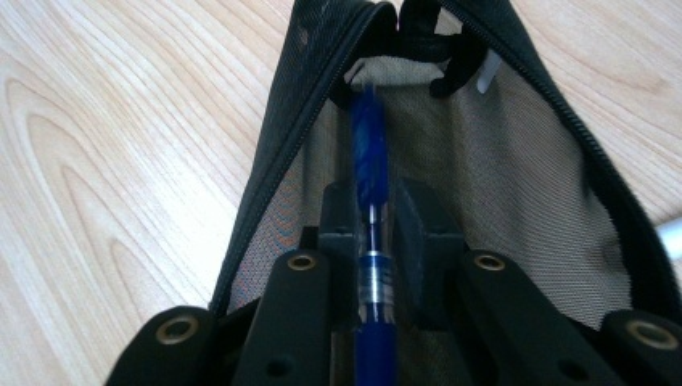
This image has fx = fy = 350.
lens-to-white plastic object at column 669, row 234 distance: 12.4 centimeters
